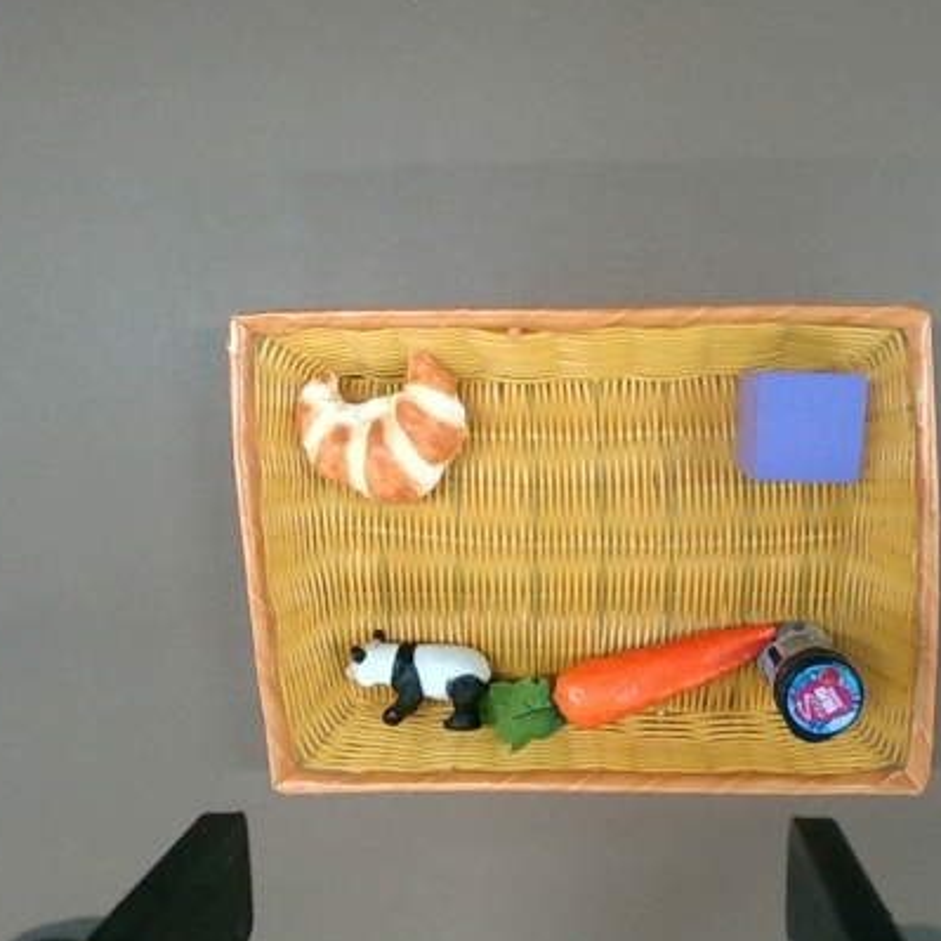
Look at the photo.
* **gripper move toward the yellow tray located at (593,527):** Right by 20 mm, up by 25 mm and forward by 422 mm.
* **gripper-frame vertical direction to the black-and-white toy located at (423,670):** Down.
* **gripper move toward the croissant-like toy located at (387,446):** Left by 99 mm, up by 76 mm and forward by 375 mm.
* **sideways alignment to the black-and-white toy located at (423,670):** Left by 85 mm.
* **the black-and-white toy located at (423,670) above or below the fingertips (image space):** Above.
